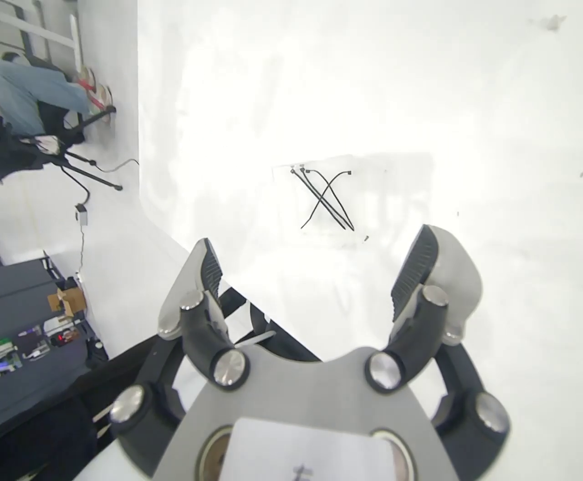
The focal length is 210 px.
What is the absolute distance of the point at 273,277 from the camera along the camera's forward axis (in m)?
0.311

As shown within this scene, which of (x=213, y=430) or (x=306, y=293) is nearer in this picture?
(x=213, y=430)

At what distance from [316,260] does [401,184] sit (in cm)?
13.7

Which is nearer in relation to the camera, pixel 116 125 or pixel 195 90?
pixel 195 90

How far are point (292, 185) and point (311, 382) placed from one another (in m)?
0.227

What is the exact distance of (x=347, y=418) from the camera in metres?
0.049

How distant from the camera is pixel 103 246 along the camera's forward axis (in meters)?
2.460

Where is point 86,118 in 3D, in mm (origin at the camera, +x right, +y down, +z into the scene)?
(-2064, -989, 1873)

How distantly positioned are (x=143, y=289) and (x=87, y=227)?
1253 millimetres

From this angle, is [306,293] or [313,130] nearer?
[313,130]

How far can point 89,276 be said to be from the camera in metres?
2.925

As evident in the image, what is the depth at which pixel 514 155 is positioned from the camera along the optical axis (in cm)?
15.7

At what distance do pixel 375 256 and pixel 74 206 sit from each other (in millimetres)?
3801

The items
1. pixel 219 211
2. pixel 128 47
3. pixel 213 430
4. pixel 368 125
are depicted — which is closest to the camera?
pixel 213 430

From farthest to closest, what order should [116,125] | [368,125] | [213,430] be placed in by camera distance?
[116,125] → [368,125] → [213,430]

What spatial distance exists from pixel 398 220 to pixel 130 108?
7.233ft

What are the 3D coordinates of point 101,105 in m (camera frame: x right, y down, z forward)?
(-1.766, -1.012, 1.720)

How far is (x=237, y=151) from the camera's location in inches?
11.50

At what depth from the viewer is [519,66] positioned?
0.145 metres

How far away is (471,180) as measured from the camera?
0.173 metres

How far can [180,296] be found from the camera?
84mm

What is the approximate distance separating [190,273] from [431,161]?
0.673 feet

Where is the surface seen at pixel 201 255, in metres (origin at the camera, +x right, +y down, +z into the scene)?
(-0.054, 0.015, 0.101)
